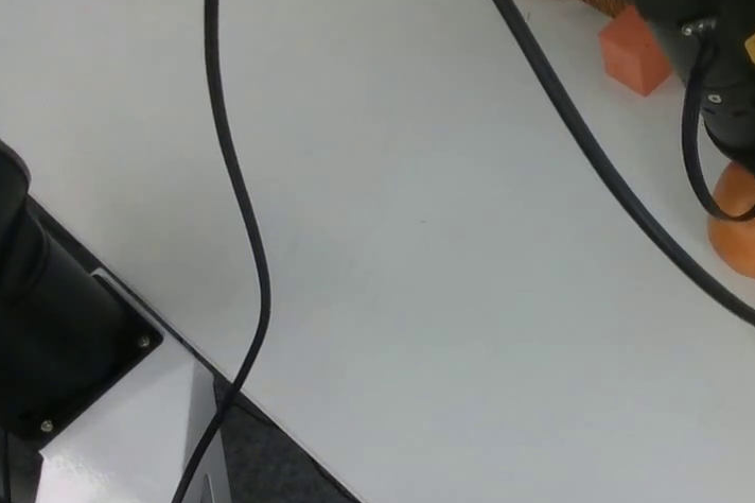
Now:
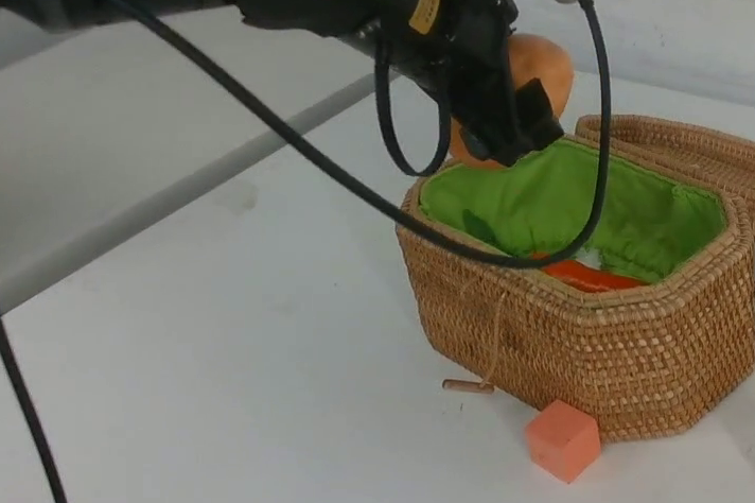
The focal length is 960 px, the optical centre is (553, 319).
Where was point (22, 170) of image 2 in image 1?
out of view
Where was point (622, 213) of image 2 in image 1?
out of view
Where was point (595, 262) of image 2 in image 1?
out of view
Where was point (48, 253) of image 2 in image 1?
out of view
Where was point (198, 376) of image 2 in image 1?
out of view
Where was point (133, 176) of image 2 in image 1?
out of view
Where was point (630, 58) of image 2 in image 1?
out of view
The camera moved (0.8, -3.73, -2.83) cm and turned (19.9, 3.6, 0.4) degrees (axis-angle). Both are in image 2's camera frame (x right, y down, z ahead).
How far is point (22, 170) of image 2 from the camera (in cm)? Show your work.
In image 1: out of view, so can't triangulate
Depth ≈ 116.3 cm
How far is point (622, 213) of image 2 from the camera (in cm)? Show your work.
In image 1: out of view, so can't triangulate
Depth ≈ 75.1 cm
